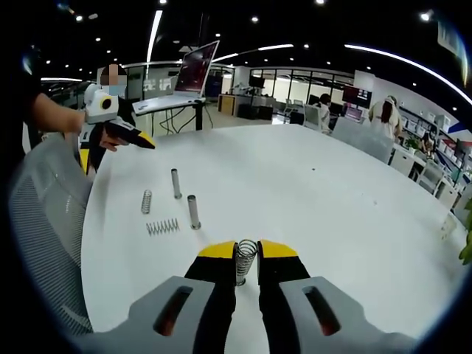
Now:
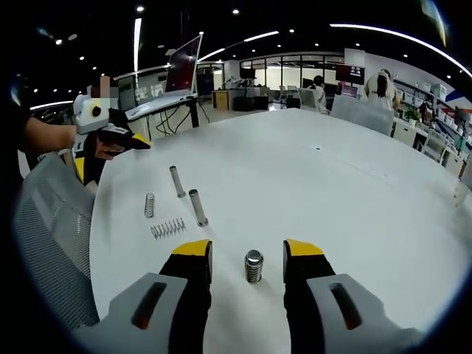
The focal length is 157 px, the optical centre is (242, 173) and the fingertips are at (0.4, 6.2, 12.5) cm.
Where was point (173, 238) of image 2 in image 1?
[167, 236]
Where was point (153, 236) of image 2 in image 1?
[148, 232]
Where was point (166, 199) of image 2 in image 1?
[163, 198]
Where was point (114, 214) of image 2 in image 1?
[109, 205]
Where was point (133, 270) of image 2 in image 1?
[125, 263]
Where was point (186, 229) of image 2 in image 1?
[180, 230]
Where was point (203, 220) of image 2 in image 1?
[196, 223]
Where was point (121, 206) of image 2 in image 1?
[117, 198]
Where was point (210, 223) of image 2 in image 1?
[202, 227]
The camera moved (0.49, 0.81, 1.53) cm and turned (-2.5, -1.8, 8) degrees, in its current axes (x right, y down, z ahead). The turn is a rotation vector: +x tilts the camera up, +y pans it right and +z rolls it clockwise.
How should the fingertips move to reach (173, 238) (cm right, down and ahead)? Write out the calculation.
Same point in image 1: (167, 236)
Lens distortion: too large to triangulate
Depth ~ 18.8 cm
Right of the camera ~ -9.5 cm
Down from the camera ~ 8.9 cm
Offset = (right, down, depth) - fingertips = (-9.5, 8.9, 18.8) - (0.4, 6.2, 12.5) = (-9.9, 2.7, 6.3) cm
Between the fingers? no
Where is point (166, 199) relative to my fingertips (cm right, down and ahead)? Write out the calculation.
Same point in image 1: (163, 198)
Lens distortion: small
With the camera's turn undone = (163, 198) rotated by (2.5, 1.8, -8) degrees = (173, 201)
Shift in x = 173 - 166 = 7 px, too small to triangulate
Depth ~ 25.9 cm
Right of the camera ~ -13.9 cm
Down from the camera ~ 4.7 cm
Offset = (right, down, depth) - fingertips = (-13.9, 4.7, 25.9) - (0.4, 6.2, 12.5) = (-14.3, -1.5, 13.4) cm
Between the fingers? no
